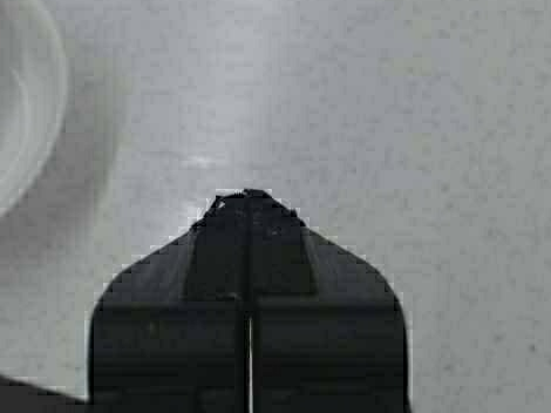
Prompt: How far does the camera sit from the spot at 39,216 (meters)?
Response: 0.362 meters

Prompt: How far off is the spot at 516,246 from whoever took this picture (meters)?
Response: 0.332 meters

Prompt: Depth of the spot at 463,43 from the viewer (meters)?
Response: 0.352 meters

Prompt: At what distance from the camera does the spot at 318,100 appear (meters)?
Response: 0.356 meters

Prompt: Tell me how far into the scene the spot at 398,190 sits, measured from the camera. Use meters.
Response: 0.344 meters

